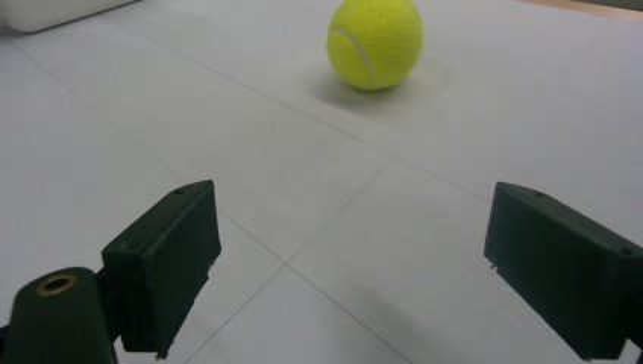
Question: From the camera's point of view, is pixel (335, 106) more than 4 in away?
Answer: yes

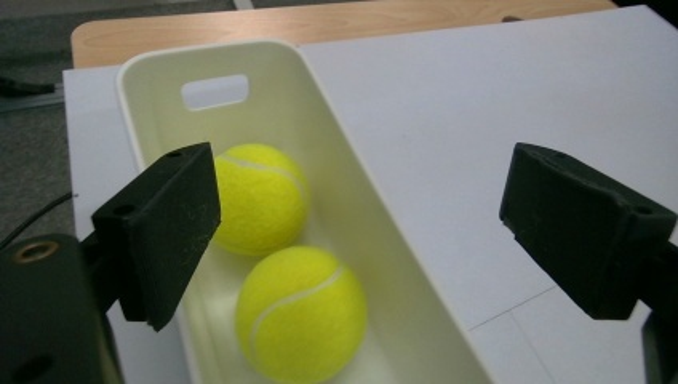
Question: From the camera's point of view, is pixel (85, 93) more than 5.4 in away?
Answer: yes

